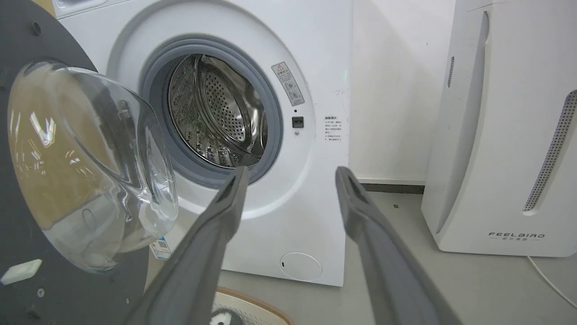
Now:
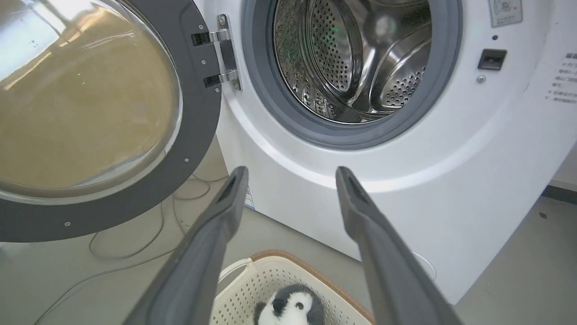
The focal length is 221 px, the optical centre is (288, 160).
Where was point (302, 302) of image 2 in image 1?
[222, 321]
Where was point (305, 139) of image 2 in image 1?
[206, 185]
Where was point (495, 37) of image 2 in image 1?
[295, 110]
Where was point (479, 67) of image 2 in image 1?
[293, 126]
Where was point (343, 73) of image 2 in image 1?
[238, 127]
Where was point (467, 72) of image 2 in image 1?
[289, 129]
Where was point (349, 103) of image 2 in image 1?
[248, 149]
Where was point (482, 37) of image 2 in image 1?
[289, 111]
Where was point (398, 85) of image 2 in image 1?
hidden
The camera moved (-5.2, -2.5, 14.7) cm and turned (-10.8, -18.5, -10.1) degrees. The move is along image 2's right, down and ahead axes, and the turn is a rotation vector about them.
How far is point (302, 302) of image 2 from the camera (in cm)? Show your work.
Same point in image 1: (222, 321)
Lens distortion: small
Corrected for the turn = (222, 321) rotated by (10.8, 18.5, 10.1) degrees = (278, 252)
Parallax in y = 252 - 302 = -50 px
Pixels from centre = 252 - 160 = 92 px
Depth = (focal length × move down - pixels from centre × move ahead) / parallax = (221 × (-2.5) - 92 × 14.7) / (-50) = (-552.5 - 1352.4) / (-50) = -1904.9 / (-50) = 38.1 cm
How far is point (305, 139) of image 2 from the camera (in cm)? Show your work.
Same point in image 1: (206, 185)
Lens distortion: small
Corrected for the turn = (206, 185) rotated by (10.8, 18.5, 10.1) degrees = (281, 135)
Parallax in x = 281 - 305 = -24 px
Pixels from centre = 281 - 288 = -7 px
Depth = (focal length × move right - pixels from centre × move ahead) / parallax = (221 × (-5.2) - (-7) × 14.7) / (-24) = (-1149.2 - (-102.9)) / (-24) = -1046.3 / (-24) = 43.6 cm
